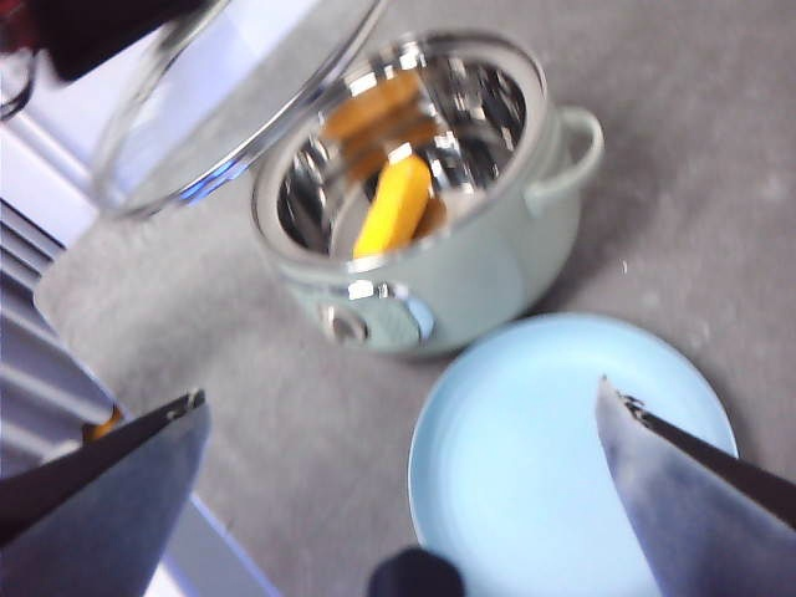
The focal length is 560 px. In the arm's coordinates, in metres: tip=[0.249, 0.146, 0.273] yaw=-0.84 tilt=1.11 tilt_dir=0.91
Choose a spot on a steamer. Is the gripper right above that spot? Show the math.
Steamer: pixel (498, 266)
Going straight down, the gripper lands: below the picture
Offset right in the picture ≈ 0.007 m
Offset up in the picture ≈ 0.189 m
Picture right, in the arm's axes = (cos(yaw), sin(yaw)) = (cos(-0.84), sin(-0.84)) = (0.667, -0.745)
Picture up, in the arm's axes = (-sin(yaw), cos(yaw)) = (0.745, 0.667)
Move = offset right · picture right + offset up · picture up = 0.007 · (0.667, -0.745) + 0.189 · (0.745, 0.667) = (0.145, 0.121) m
Goal = tip + move = (0.249, 0.146) + (0.145, 0.121) = (0.394, 0.267) m
Distance to move = √(0.145² + 0.121²) = 0.189 m
Lined up (within 0.02 m)? 0.189 ≥ 0.02, so no
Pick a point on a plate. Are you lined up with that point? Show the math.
Plate: pixel (560, 462)
Going straight down, the gripper lands: below the picture
Offset right in the picture ≈ 0.018 m
Offset up in the picture ≈ 0.087 m
Picture right, in the arm's axes = (cos(yaw), sin(yaw)) = (cos(-0.84), sin(-0.84)) = (0.667, -0.745)
Picture up, in the arm's axes = (-sin(yaw), cos(yaw)) = (0.745, 0.667)
Move = offset right · picture right + offset up · picture up = 0.018 · (0.667, -0.745) + 0.087 · (0.745, 0.667) = (0.077, 0.045) m
Goal = tip + move = (0.249, 0.146) + (0.077, 0.045) = (0.326, 0.191) m
Distance to move = √(0.077² + 0.045²) = 0.089 m
Lined up (within 0.02 m)? 0.089 ≥ 0.02, so no
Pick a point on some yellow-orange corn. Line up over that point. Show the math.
Yellow-orange corn: pixel (392, 205)
Going straight down, the gripper lands: below the picture
Offset right in the picture ≈ -0.071 m
Offset up in the picture ≈ 0.281 m
Picture right, in the arm's axes = (cos(yaw), sin(yaw)) = (cos(-0.84), sin(-0.84)) = (0.667, -0.745)
Picture up, in the arm's axes = (-sin(yaw), cos(yaw)) = (0.745, 0.667)
Move = offset right · picture right + offset up · picture up = -0.071 · (0.667, -0.745) + 0.281 · (0.745, 0.667) = (0.162, 0.240) m
Goal = tip + move = (0.249, 0.146) + (0.162, 0.240) = (0.411, 0.386) m
Distance to move = √(0.162² + 0.240²) = 0.290 m
Lined up to begin with (within 0.02 m)? 0.290 ≥ 0.02, so no
